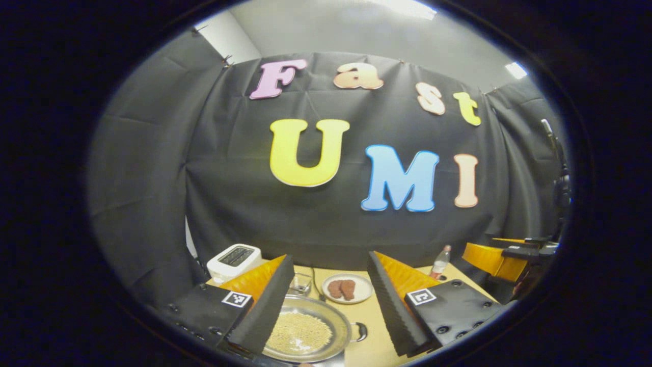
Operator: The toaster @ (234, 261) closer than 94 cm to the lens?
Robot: yes
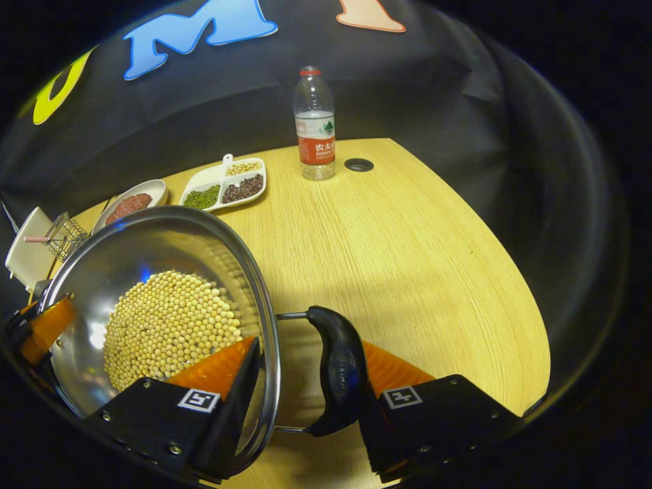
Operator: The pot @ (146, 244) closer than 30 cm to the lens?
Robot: yes
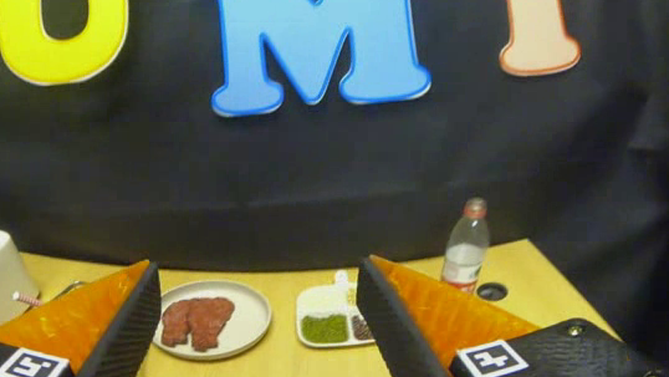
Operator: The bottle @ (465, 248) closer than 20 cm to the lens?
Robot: no
